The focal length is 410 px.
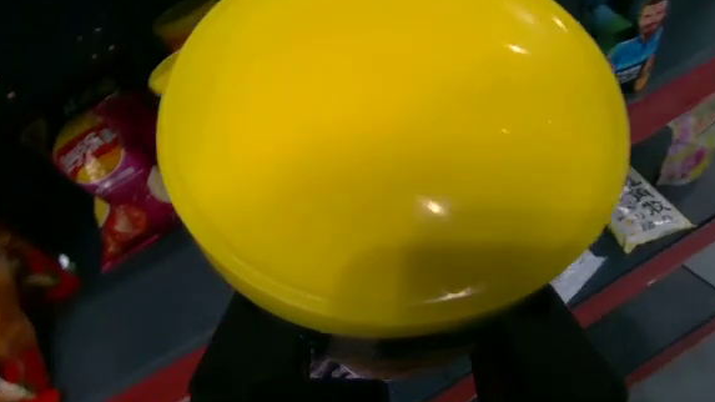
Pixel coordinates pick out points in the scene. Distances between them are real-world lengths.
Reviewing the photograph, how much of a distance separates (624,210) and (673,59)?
41.5cm

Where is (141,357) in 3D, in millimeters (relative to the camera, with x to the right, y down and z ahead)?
(-206, 149, 380)

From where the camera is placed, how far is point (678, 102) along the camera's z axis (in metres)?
0.43

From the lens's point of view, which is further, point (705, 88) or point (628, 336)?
point (628, 336)

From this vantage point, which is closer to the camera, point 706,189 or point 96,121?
point 96,121

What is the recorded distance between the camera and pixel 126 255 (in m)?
0.50

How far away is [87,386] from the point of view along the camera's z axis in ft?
1.24

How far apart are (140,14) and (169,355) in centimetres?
39.4

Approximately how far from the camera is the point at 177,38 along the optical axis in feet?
1.35

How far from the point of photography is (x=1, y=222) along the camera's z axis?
18.57 inches

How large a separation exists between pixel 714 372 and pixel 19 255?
1.43 metres

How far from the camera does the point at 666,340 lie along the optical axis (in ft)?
3.33

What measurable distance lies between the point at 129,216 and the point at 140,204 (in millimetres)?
20

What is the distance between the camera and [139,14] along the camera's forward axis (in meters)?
0.48

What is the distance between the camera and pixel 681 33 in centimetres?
46.6

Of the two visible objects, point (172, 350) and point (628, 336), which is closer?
point (172, 350)

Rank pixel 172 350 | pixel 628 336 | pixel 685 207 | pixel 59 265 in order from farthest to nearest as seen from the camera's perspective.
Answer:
pixel 628 336 > pixel 685 207 > pixel 59 265 > pixel 172 350

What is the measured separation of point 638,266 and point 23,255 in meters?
0.94

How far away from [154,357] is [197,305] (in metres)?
0.06

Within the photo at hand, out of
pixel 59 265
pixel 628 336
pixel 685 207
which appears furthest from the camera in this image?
pixel 628 336

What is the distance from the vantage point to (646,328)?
104.0 cm

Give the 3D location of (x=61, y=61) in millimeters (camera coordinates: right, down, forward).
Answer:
(-353, -166, 479)

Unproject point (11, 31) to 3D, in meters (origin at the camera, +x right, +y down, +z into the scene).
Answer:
(-0.386, -0.189, 0.448)
